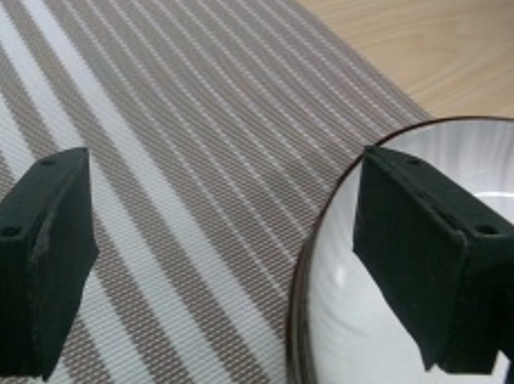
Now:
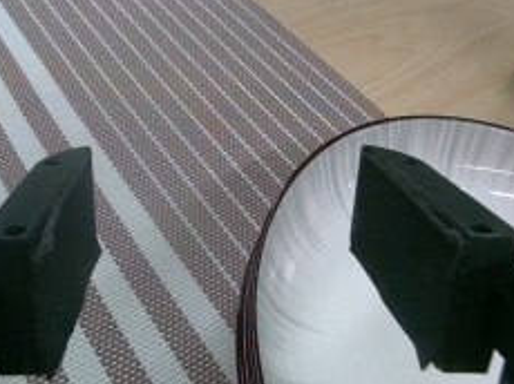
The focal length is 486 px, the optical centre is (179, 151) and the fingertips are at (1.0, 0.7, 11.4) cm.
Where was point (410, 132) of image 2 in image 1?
[463, 134]
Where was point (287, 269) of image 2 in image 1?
[338, 273]
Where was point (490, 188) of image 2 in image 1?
out of view
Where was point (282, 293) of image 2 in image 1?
[334, 298]
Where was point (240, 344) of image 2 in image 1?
[289, 350]
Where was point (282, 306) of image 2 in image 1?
[334, 312]
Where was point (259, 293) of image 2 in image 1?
[312, 297]
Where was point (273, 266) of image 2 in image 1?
[324, 270]
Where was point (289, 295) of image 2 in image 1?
[341, 300]
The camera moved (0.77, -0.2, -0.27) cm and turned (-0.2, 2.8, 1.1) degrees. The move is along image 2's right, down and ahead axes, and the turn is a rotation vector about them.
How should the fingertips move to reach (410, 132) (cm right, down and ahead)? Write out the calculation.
In image 1: (463, 134)
Lens distortion: small
Corrected for the turn = (463, 134) rotated by (0.2, -2.8, -1.1) degrees = (432, 128)
Parallax in x = 432 - 410 = 22 px
Pixels from centre = 432 - 179 = 253 px
Depth = (focal length · move right - pixels from centre · move ahead) / parallax = (486 · 0.77 - 253 · (-0.27)) / 22 = (374.22 - (-68.31)) / 22 = 442.53 / 22 = 20.1 cm
Right of the camera = (x - centre x) · depth / focal length = (410 - 179) · 20.1 / 486 = 9.6 cm
Down from the camera = (y - centre y) · depth / focal length = (132 - 151) · 20.1 / 486 = -0.8 cm
Offset = (right, down, depth) - fingertips = (9.6, -0.8, 20.1) - (1.0, 0.7, 11.4) = (8.6, -1.5, 8.7) cm
Would closing now pinch that exact spot? no
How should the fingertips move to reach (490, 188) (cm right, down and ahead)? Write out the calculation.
In image 1: out of view, so can't triangulate
Estimated depth ≈ 20.3 cm
Right of the camera = (x - centre x) · depth / focal length = (490 - 179) · 20.3 / 486 = 13.0 cm
Down from the camera = (y - centre y) · depth / focal length = (188 - 151) · 20.3 / 486 = 1.5 cm
Offset = (right, down, depth) - fingertips = (13.0, 1.5, 20.3) - (1.0, 0.7, 11.4) = (12.0, 0.8, 8.9) cm
Would closing now pinch that exact spot? no
